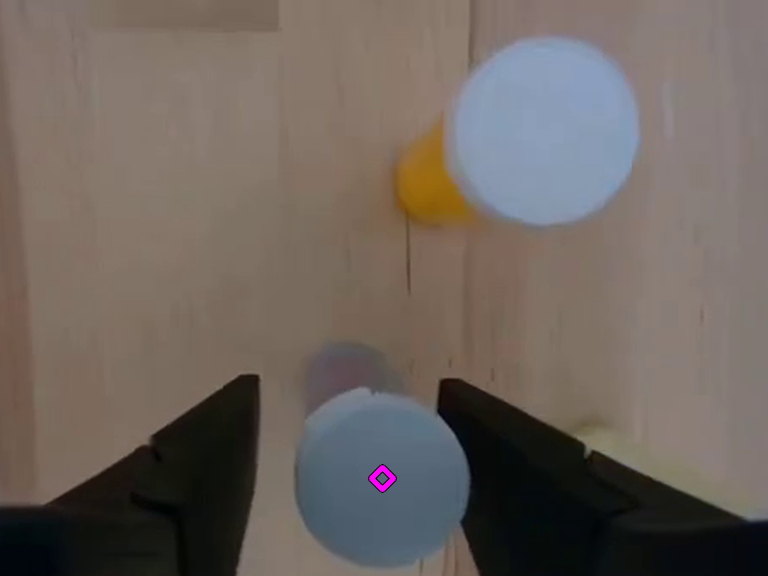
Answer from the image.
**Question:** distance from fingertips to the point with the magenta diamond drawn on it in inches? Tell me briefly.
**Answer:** 1.2 inches, roughly.

